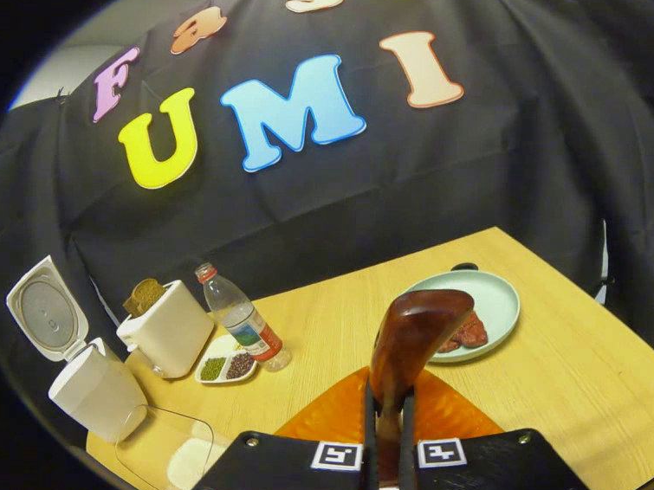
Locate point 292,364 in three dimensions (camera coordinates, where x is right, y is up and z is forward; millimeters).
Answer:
(-68, -229, 439)

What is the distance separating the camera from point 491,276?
14.97 inches

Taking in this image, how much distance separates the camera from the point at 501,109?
573 millimetres

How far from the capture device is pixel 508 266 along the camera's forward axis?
42.5 cm

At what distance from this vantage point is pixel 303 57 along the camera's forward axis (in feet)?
2.05

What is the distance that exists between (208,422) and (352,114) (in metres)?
0.83

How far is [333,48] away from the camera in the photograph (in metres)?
0.60

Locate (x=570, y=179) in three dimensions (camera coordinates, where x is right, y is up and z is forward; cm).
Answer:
(64.4, 21.1, 51.9)

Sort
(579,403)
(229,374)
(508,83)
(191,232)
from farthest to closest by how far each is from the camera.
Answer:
1. (191,232)
2. (508,83)
3. (229,374)
4. (579,403)

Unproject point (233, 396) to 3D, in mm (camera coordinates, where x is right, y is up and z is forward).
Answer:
(-180, -294, 399)

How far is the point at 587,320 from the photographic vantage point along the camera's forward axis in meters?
0.22

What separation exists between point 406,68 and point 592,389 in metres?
0.85

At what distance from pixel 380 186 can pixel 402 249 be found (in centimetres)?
20.6

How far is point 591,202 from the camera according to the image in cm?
48.6

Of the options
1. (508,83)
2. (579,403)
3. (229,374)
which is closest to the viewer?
(579,403)

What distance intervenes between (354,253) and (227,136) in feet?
1.77

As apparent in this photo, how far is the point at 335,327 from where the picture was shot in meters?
0.49

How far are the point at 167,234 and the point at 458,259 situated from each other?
0.87 m

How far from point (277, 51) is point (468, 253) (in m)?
0.83

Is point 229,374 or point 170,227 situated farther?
point 170,227

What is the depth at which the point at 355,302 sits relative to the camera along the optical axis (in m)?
0.55

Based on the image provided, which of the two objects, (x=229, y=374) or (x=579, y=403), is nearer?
(x=579, y=403)

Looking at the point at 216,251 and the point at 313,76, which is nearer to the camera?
the point at 313,76
